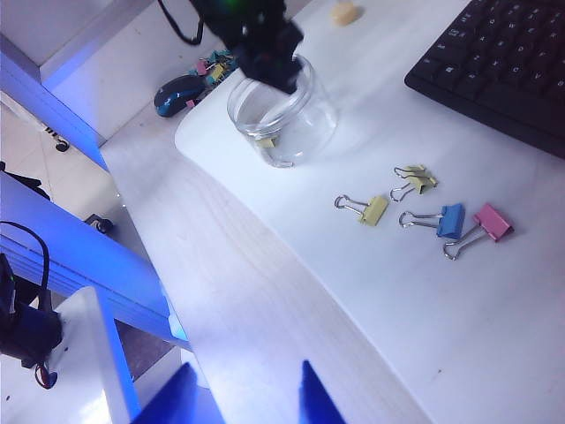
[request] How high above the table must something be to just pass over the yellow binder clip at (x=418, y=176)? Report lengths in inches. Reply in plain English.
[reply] Measured up from the table, the highest point of the yellow binder clip at (x=418, y=176) is at 0.7 inches.
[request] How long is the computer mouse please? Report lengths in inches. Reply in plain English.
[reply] The longest visible dimension of the computer mouse is 3.8 inches.
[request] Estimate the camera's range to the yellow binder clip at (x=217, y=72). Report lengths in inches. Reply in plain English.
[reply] The scene depth at the yellow binder clip at (x=217, y=72) is 27.2 inches.
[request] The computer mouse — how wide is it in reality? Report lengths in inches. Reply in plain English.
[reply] The computer mouse is approximately 1.9 inches in width.
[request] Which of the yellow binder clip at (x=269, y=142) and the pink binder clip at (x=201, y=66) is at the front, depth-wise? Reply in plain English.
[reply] Comparing how far the yellow binder clip at (x=269, y=142) and the pink binder clip at (x=201, y=66) are from the camera, the nearer is the yellow binder clip.
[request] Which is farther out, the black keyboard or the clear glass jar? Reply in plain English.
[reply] Looking at the black keyboard and the clear glass jar, the one further back is the clear glass jar.
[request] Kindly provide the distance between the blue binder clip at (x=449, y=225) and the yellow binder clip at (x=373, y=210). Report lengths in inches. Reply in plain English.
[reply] As the crow flies, the blue binder clip at (x=449, y=225) to the yellow binder clip at (x=373, y=210) is 2.5 inches.
